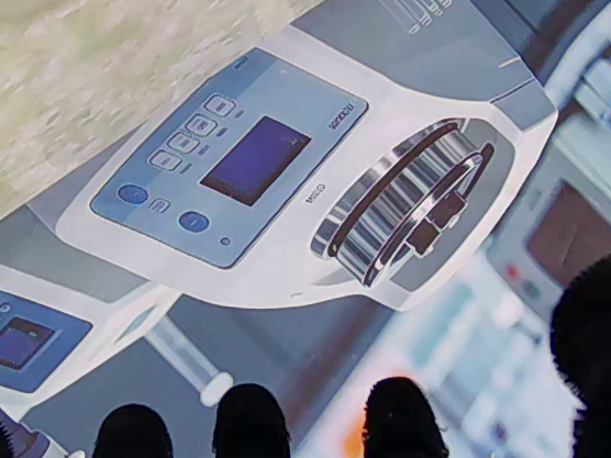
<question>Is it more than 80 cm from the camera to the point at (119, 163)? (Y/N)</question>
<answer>N</answer>
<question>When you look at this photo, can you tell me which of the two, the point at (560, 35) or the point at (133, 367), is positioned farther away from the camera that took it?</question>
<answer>the point at (560, 35)</answer>
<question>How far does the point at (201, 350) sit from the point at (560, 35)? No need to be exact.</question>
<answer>~85 cm</answer>
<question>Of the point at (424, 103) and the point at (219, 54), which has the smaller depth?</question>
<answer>the point at (219, 54)</answer>
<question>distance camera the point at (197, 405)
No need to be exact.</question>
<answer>~57 cm</answer>
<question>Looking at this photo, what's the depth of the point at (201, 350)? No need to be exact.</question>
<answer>~59 cm</answer>
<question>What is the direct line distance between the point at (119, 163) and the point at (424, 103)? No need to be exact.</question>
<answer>~44 cm</answer>
